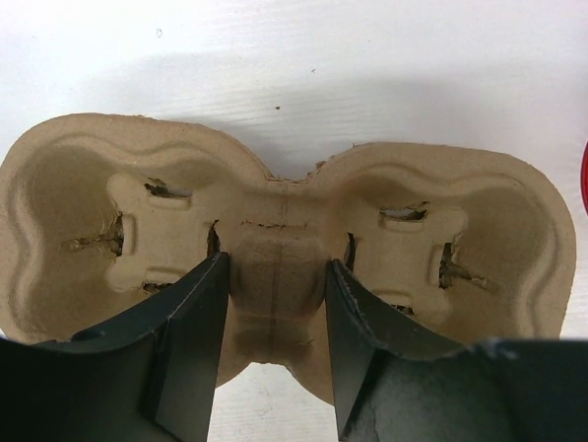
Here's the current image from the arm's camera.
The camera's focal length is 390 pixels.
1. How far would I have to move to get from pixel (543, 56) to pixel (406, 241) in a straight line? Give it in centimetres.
11.9 cm
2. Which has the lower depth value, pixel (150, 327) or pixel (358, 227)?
pixel (150, 327)
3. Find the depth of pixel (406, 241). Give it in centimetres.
17.9 cm
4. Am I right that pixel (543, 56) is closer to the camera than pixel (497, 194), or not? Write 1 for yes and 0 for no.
0
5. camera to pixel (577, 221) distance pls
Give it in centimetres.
20.8 cm
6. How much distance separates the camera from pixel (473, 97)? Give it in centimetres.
19.8 cm
